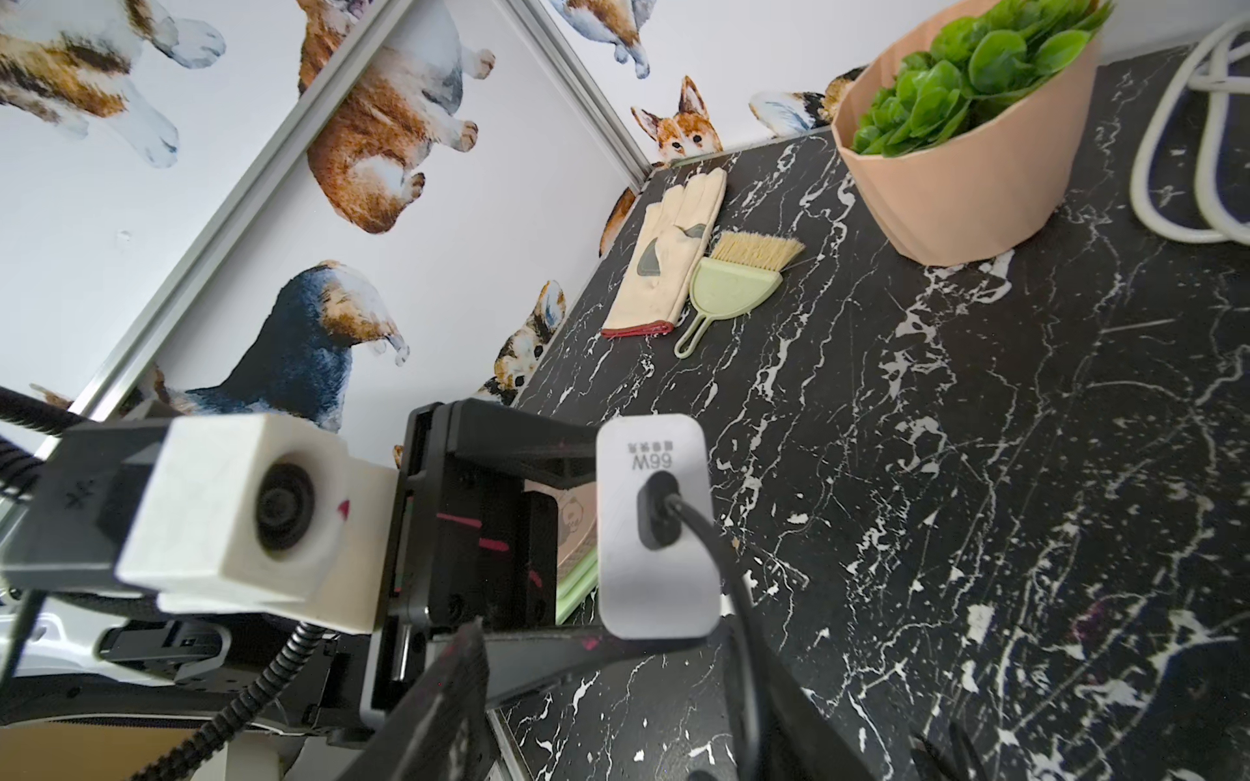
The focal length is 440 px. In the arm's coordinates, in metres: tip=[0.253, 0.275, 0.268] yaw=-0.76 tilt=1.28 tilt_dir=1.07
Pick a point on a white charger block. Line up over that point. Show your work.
White charger block: at (652, 588)
Going straight down, the gripper lands at: (625, 651)
Gap right in the image ≈ 0.010 m
Gap up in the image ≈ 0.010 m
Image right, in the arm's axes = (cos(yaw), sin(yaw)) = (cos(-0.76), sin(-0.76)) = (0.725, -0.689)
Image up, in the arm's axes = (-sin(yaw), cos(yaw)) = (0.689, 0.725)
Move = gap right * image right + gap up * image up = 0.010 * (0.725, -0.689) + 0.010 * (0.689, 0.725) = (0.014, 0.000) m
New position = tip + move = (0.253, 0.275) + (0.014, 0.000) = (0.267, 0.275) m
Length of the move = sqrt(0.014^2 + 0.000^2) = 0.014 m
Lined up before moving (within 0.02 m)? 0.014 < 0.02, so yes
